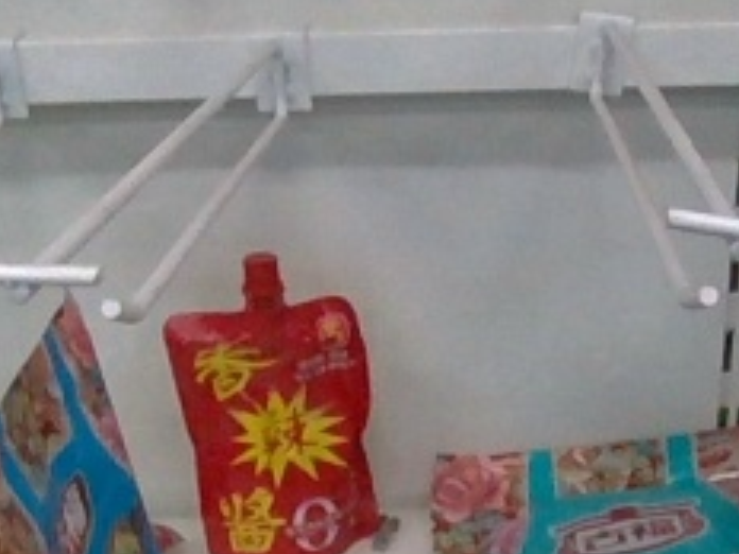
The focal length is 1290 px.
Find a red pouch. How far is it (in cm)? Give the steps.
Location: (272, 377)
Opposite edges: (189, 430), (367, 392)
Size in pixels = sqrt((367 - 189)^2 + (430 - 392)^2) = 182 px
Actual size ≈ 9.3 cm
Distance from the camera = focal length * actual size / size in pixels = 1290 * 9.3 / 182 = 65.9 cm
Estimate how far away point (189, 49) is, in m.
0.591
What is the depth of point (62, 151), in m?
0.636
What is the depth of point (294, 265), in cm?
67.6
